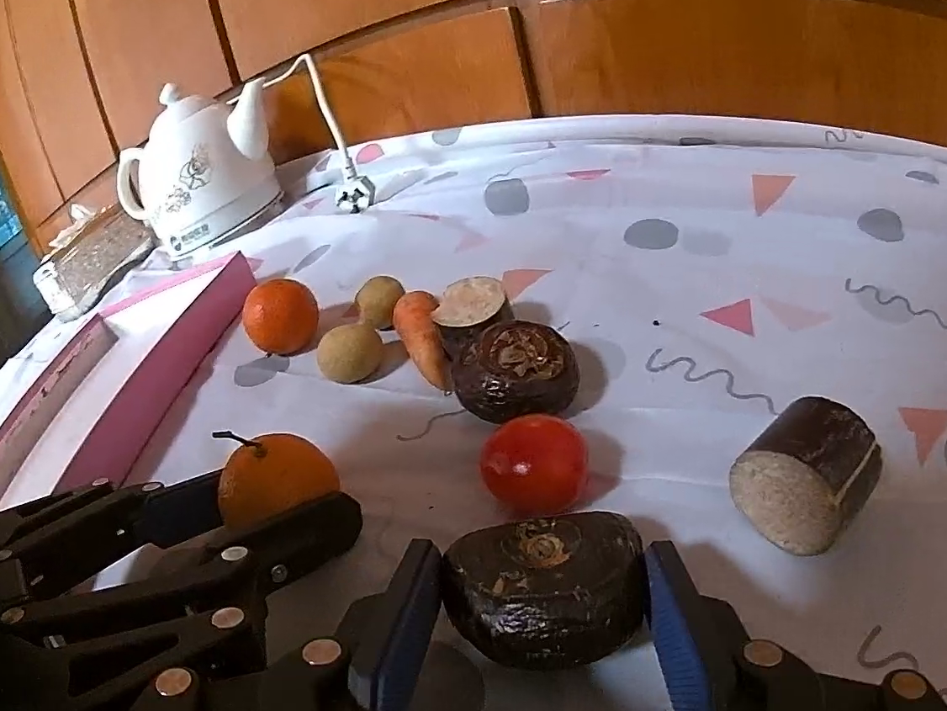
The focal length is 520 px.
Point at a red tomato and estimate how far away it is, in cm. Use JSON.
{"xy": [535, 459], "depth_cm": 13.9}
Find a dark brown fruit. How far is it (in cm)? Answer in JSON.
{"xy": [535, 592], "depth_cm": 10.1}
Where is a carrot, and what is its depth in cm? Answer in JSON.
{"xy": [418, 334], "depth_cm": 20.8}
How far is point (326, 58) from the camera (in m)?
0.42
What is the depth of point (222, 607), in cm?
9.1
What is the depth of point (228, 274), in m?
0.27
